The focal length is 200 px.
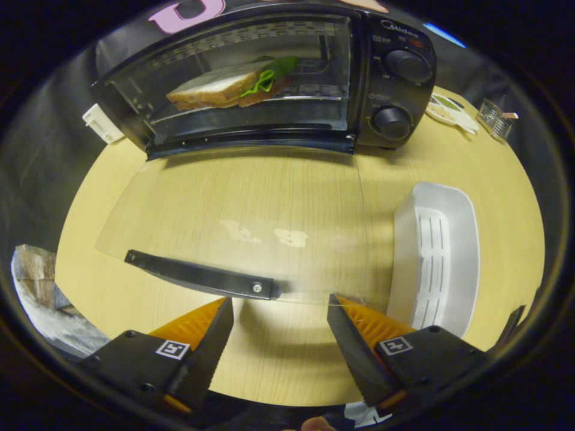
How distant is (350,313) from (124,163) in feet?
1.447

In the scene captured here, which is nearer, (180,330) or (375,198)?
(180,330)

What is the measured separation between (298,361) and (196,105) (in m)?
0.314

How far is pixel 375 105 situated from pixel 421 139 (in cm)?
13.3

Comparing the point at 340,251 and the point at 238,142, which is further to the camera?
the point at 238,142

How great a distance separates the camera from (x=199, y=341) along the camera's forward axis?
0.236 feet

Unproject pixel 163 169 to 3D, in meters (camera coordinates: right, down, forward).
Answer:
(-0.182, -0.081, 0.241)

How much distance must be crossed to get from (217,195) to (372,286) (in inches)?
7.67

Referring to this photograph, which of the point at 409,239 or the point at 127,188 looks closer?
the point at 409,239

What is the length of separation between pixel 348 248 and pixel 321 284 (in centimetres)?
4.5

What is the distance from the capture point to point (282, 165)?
0.704 ft

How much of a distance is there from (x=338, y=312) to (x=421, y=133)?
0.285m

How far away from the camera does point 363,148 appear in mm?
212

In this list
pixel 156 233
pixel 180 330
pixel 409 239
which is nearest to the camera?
pixel 180 330

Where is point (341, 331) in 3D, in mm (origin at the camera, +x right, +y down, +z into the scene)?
(36, 86, 103)

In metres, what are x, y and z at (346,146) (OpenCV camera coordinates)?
(0.062, -0.083, 0.188)

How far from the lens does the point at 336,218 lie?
7.30 inches

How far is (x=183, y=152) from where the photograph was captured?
8.52 inches

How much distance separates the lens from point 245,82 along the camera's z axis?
0.450 feet

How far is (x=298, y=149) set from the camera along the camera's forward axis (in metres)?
0.220

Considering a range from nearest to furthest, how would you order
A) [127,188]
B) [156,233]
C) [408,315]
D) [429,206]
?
[408,315]
[429,206]
[156,233]
[127,188]

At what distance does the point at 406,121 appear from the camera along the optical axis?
0.134 m

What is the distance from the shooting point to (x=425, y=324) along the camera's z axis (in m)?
0.129
